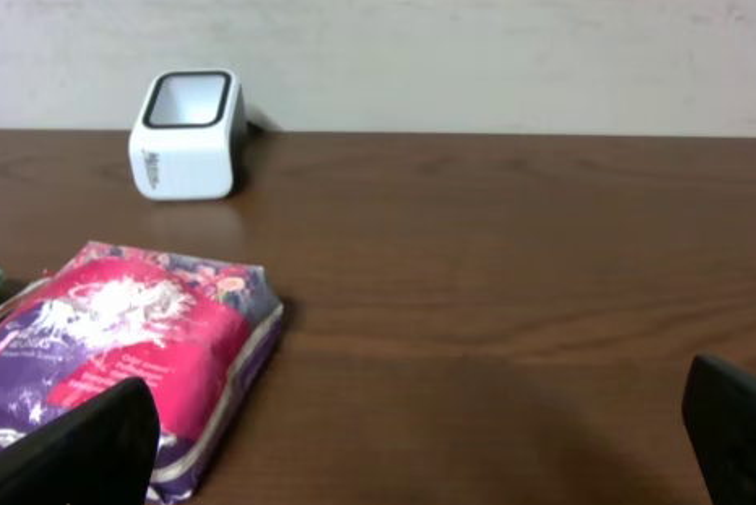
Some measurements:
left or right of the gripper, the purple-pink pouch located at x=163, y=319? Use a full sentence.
The lateral correction needed for the purple-pink pouch located at x=163, y=319 is to the left.
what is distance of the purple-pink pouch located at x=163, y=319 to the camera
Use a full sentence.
Seen from the camera, the purple-pink pouch located at x=163, y=319 lies at a depth of 26.1 centimeters.
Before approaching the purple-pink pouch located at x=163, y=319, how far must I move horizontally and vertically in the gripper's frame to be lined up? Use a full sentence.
To line the gripper up with the purple-pink pouch located at x=163, y=319 in its own frame, it should move 12.2 centimeters to the left and 8.1 centimeters down.
